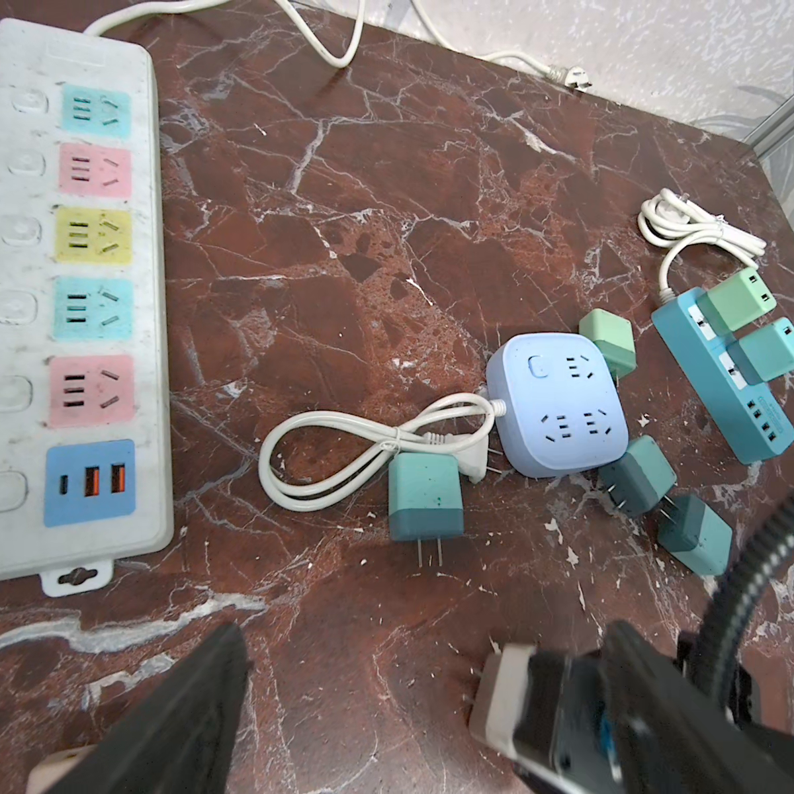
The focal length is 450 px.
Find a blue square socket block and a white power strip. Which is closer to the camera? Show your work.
Blue square socket block: pixel (558, 405), depth: about 32.2 cm
White power strip: pixel (60, 309), depth: about 22.3 cm
Compare the depths: 22.3 < 32.2
Closer to the camera: white power strip
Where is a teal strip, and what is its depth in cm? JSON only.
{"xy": [726, 384], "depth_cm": 40.6}
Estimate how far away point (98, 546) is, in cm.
19.6
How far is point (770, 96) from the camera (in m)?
0.650
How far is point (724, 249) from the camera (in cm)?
54.2
